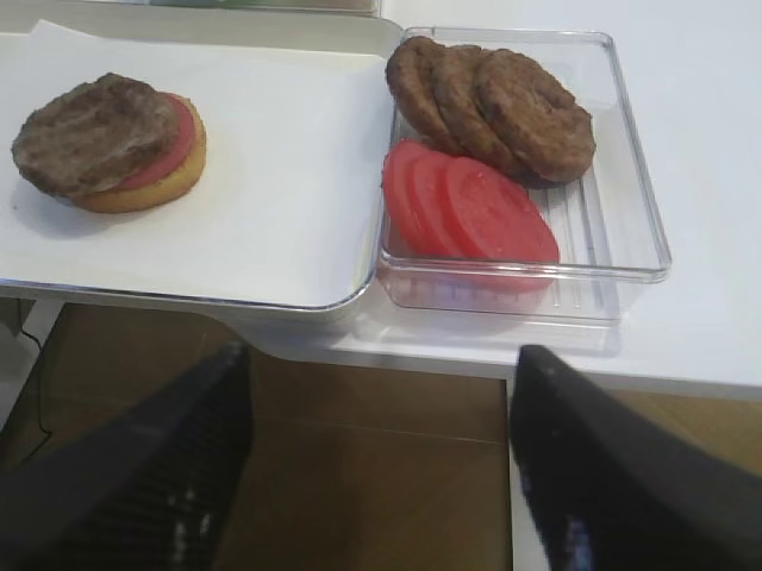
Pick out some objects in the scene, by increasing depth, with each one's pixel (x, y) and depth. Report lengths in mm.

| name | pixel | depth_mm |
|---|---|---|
| red tomato slice | [426, 190] | 285 |
| red tomato slice | [397, 170] | 291 |
| red tomato slice | [489, 215] | 302 |
| brown burger patty | [453, 75] | 327 |
| brown burger patty | [408, 71] | 328 |
| brown burger patty | [102, 132] | 335 |
| red tomato slice | [167, 164] | 336 |
| brown burger patty | [536, 117] | 337 |
| clear plastic container | [606, 226] | 343 |
| white tray | [283, 212] | 348 |

